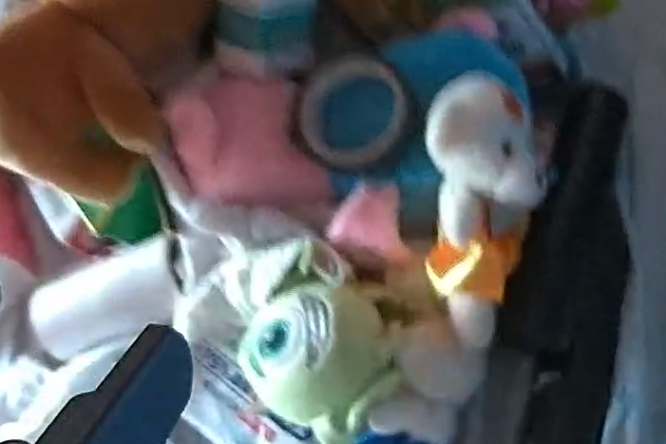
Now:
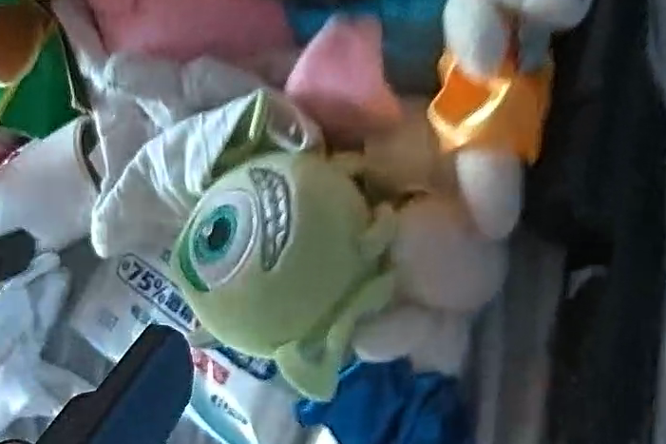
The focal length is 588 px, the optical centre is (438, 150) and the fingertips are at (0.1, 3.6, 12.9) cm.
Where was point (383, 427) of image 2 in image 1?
out of view
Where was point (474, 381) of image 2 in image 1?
out of view
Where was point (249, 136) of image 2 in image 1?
[300, 269]
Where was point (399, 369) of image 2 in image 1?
[400, 439]
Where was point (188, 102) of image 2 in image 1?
[255, 239]
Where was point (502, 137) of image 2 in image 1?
[476, 287]
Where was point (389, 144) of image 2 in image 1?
[402, 278]
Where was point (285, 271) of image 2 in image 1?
[323, 368]
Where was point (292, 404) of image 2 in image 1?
out of view
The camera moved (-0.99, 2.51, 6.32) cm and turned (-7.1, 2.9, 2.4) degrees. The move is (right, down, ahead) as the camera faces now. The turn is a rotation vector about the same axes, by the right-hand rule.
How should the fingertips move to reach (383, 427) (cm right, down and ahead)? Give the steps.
Match in image 1: out of view, so can't triangulate
Estimated depth ~ 15.0 cm
Right of the camera ~ -1.5 cm
Down from the camera ~ 7.7 cm
From the fingertips = (right, down, depth) - fingertips = (-1.5, 7.7, 15.0) - (0.1, 3.6, 12.9) = (-1.6, 4.1, 2.1) cm
Is that point where the fingertips would close? no
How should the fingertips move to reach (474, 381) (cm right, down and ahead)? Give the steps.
Match in image 1: out of view, so can't triangulate
Estimated depth ~ 17.7 cm
Right of the camera ~ 1.1 cm
Down from the camera ~ 7.4 cm
From the fingertips = (right, down, depth) - fingertips = (1.1, 7.4, 17.7) - (0.1, 3.6, 12.9) = (1.0, 3.8, 4.8) cm
Is that point where the fingertips would close? no
